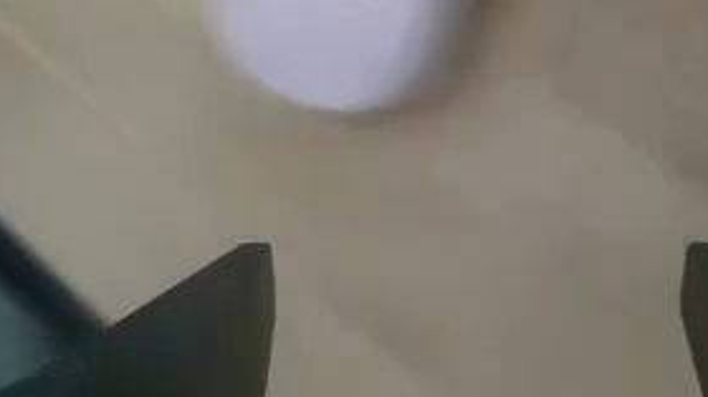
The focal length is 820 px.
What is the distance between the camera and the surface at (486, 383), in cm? Around 24.7 cm.
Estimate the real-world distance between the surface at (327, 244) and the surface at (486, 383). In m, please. ~0.066 m
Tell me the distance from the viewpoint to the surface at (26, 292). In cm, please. Maybe 31.5 cm.
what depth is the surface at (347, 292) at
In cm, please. It's about 26.6 cm away.
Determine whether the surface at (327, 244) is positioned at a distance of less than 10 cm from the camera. no
